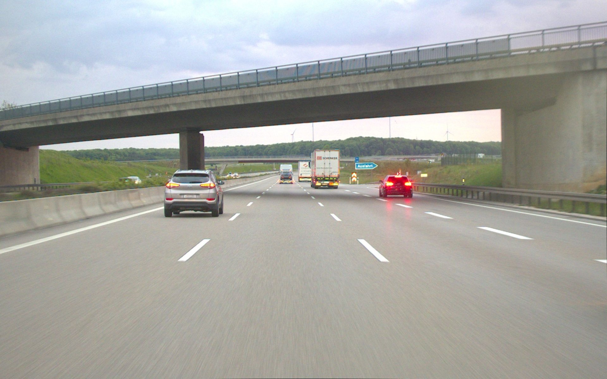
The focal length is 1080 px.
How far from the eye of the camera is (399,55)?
61687 millimetres

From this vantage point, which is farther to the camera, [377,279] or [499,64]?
[499,64]

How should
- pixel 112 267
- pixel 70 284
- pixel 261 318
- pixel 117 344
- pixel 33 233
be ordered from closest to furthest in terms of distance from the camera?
1. pixel 117 344
2. pixel 261 318
3. pixel 70 284
4. pixel 112 267
5. pixel 33 233

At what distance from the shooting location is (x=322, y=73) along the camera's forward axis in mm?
67429

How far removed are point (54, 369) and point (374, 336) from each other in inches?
119

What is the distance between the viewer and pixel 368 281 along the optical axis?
1493 cm

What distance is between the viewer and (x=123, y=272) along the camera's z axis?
52.4 feet

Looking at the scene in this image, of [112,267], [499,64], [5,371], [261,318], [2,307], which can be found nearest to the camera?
[5,371]

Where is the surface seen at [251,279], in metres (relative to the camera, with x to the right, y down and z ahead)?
(-0.69, 1.29, 15.03)

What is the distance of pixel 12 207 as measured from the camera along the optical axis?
25910 mm

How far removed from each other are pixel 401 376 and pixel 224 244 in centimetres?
1417

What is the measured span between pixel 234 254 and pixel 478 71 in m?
39.5

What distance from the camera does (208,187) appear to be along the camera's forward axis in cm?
3463

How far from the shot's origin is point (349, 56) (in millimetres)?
64381

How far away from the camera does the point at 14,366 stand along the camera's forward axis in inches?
327

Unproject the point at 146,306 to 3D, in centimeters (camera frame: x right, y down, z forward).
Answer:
(-172, 133, 1202)

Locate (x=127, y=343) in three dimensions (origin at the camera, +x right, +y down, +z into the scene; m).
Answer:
(-1.52, 1.38, 9.50)

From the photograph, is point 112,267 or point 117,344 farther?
point 112,267

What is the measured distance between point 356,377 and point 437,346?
1626 millimetres

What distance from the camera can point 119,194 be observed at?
135ft

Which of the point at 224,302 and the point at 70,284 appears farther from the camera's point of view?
the point at 70,284

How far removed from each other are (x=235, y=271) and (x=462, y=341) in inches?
280

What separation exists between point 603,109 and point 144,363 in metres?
45.7
